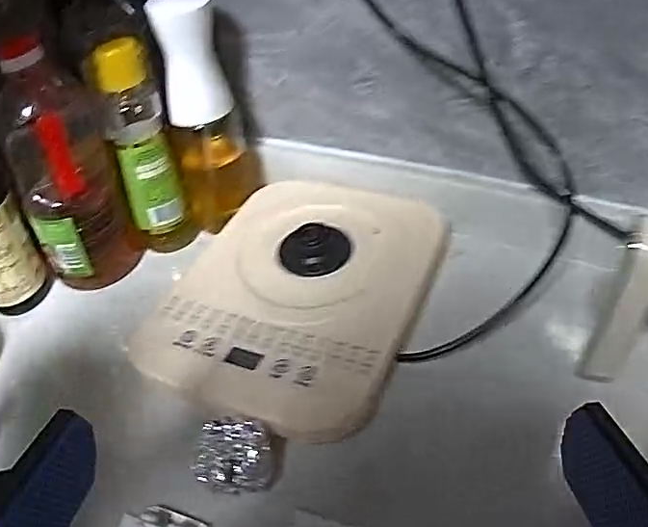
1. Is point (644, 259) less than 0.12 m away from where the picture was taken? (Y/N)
N
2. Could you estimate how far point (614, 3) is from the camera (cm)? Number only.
31.9
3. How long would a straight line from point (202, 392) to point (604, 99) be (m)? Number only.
0.332
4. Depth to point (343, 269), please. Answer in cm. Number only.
42.9
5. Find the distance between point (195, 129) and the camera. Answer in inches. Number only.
18.3
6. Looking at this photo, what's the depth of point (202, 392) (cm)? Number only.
36.0
